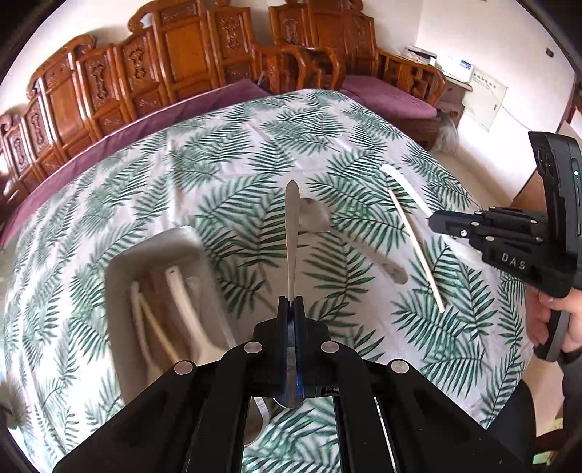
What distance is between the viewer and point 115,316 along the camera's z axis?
16.8 centimetres

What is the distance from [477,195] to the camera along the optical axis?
107.8 centimetres

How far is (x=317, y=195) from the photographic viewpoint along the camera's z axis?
30.2 centimetres

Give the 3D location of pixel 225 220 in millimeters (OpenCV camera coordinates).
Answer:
(-83, -35, 278)

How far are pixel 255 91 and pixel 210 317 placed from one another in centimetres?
94.5

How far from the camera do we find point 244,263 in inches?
9.69

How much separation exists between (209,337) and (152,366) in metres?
0.074

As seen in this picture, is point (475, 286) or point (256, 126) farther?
point (256, 126)

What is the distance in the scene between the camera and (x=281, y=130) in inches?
15.78

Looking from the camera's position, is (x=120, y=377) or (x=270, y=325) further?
(x=120, y=377)

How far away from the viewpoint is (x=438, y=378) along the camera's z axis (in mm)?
171

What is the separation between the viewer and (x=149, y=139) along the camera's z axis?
413 mm

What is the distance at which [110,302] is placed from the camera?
16.7cm

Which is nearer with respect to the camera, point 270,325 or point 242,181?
point 270,325

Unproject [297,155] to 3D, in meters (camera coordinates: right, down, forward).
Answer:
(0.011, -0.154, 0.352)

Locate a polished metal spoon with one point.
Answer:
(292, 233)

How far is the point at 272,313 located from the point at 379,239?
15.8cm

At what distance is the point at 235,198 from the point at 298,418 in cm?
27.8
